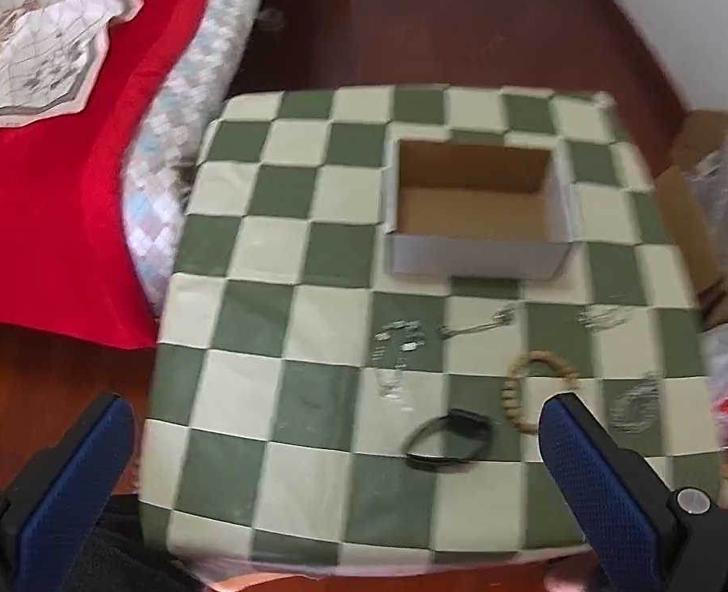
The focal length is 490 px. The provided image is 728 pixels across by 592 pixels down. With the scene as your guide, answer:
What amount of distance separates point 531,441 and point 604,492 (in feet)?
1.136

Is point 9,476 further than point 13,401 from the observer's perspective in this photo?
No

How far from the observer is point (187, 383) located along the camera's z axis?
436mm

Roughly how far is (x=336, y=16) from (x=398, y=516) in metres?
1.506

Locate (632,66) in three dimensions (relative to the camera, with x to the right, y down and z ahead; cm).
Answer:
(87.8, -70.6, 128.4)

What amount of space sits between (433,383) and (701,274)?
0.663 metres

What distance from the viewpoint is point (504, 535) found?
14.43 inches

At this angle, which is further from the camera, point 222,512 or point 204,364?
point 204,364

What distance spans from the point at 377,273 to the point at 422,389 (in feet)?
0.410

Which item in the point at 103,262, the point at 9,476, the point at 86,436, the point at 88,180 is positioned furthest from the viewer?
the point at 9,476

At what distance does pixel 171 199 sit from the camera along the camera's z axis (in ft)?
1.791

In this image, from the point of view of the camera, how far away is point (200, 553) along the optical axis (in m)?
0.366

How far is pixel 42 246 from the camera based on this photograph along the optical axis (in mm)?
540

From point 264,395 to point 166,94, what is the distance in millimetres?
446

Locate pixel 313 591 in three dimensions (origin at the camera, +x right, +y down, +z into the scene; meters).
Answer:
(-0.074, 0.487, 0.701)

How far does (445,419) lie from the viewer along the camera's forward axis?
1.364ft

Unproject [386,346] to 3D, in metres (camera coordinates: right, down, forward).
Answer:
(0.020, 0.047, 0.450)

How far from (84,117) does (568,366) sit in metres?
0.637

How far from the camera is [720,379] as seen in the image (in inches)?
27.78

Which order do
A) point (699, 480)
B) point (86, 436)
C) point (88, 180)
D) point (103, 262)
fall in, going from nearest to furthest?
1. point (86, 436)
2. point (699, 480)
3. point (88, 180)
4. point (103, 262)

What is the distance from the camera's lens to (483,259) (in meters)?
0.445

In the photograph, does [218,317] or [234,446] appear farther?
[218,317]

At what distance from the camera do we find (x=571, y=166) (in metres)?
0.542
